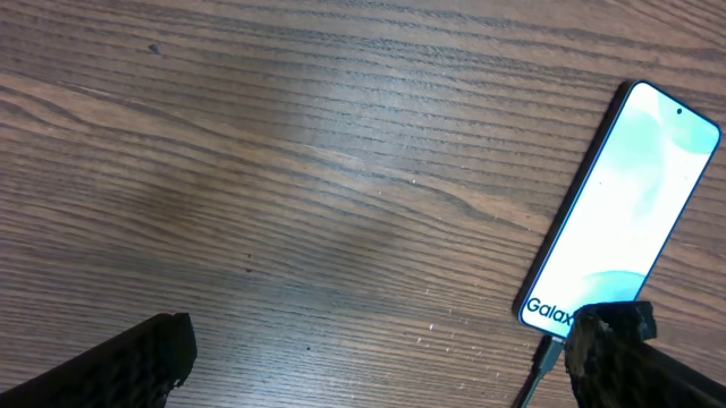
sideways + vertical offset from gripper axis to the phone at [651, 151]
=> Roughly 17.1 centimetres to the right and 0.6 centimetres up.
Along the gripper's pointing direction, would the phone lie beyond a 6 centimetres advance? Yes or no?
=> Yes.
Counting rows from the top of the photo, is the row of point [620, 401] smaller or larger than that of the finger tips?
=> The row number is larger for point [620, 401].
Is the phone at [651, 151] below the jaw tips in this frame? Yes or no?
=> No.
